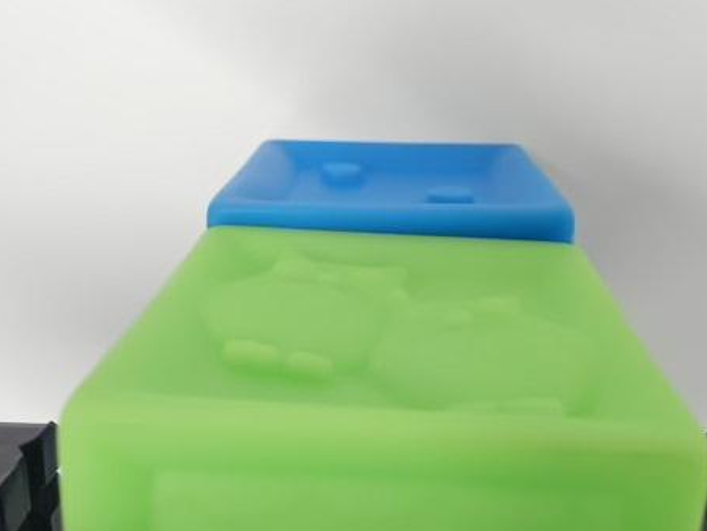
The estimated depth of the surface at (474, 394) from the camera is 7 centimetres.
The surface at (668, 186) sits 16 centimetres from the camera.
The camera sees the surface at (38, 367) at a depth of 18 centimetres.
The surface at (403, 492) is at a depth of 7 centimetres.
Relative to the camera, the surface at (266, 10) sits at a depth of 16 centimetres.
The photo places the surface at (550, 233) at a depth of 12 centimetres.
